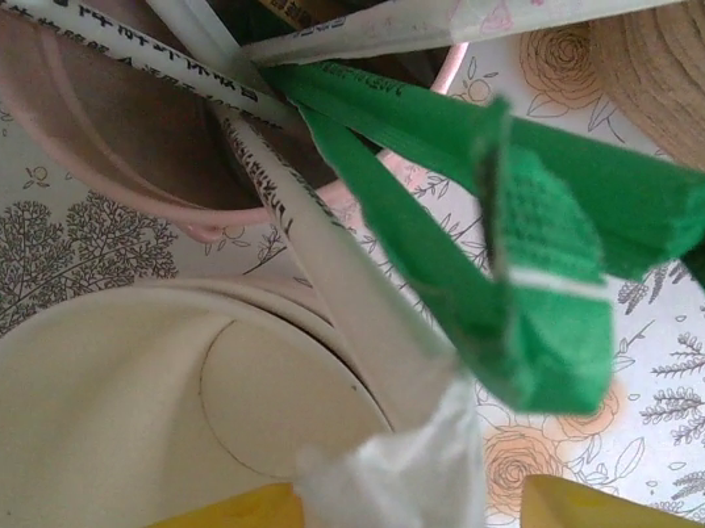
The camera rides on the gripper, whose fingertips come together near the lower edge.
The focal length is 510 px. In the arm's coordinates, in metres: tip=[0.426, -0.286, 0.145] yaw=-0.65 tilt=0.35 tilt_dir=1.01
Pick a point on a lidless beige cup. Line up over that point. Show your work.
Lidless beige cup: pixel (140, 406)
Where the gripper would land: (420, 368)
Error right in the image ≈ -0.073 m
Error up in the image ≈ 0.007 m, ignoring height (the point only appears below the landing spot because of the viewpoint)
Image right, in the arm's axes = (cos(yaw), sin(yaw)) = (cos(-0.65), sin(-0.65)) = (0.796, -0.605)
Image up, in the arm's axes = (-sin(yaw), cos(yaw)) = (0.605, 0.796)
Move = error right × image right + error up × image up = -0.073 × (0.796, -0.605) + 0.007 × (0.605, 0.796) = (-0.054, 0.050) m
Target = tip + move = (0.426, -0.286) + (-0.054, 0.050) = (0.372, -0.236) m
Distance to move = √((-0.054)² + 0.050²) = 0.074 m
Lined up before the move (within 0.02 m)? 0.074 ≥ 0.02, so no
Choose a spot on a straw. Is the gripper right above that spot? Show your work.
Straw: pixel (87, 22)
Where the gripper would land: (420, 368)
Error right in the image ≈ -0.066 m
Error up in the image ≈ 0.093 m
Image right, in the arm's axes = (cos(yaw), sin(yaw)) = (cos(-0.65), sin(-0.65)) = (0.796, -0.605)
Image up, in the arm's axes = (-sin(yaw), cos(yaw)) = (0.605, 0.796)
Move = error right × image right + error up × image up = -0.066 × (0.796, -0.605) + 0.093 × (0.605, 0.796) = (0.004, 0.114) m
Target = tip + move = (0.426, -0.286) + (0.004, 0.114) = (0.430, -0.172) m
Distance to move = √(0.004² + 0.114²) = 0.114 m
Lined up (within 0.02 m)? 0.114 ≥ 0.02, so no
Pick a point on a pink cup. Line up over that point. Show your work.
Pink cup: pixel (140, 138)
Where the gripper would land: (420, 368)
Error right in the image ≈ -0.071 m
Error up in the image ≈ 0.077 m
Image right, in the arm's axes = (cos(yaw), sin(yaw)) = (cos(-0.65), sin(-0.65)) = (0.796, -0.605)
Image up, in the arm's axes = (-sin(yaw), cos(yaw)) = (0.605, 0.796)
Move = error right × image right + error up × image up = -0.071 × (0.796, -0.605) + 0.077 × (0.605, 0.796) = (-0.010, 0.104) m
Target = tip + move = (0.426, -0.286) + (-0.010, 0.104) = (0.416, -0.182) m
Distance to move = √((-0.010)² + 0.104²) = 0.104 m
Lined up before the move (within 0.02 m)? 0.104 ≥ 0.02, so no
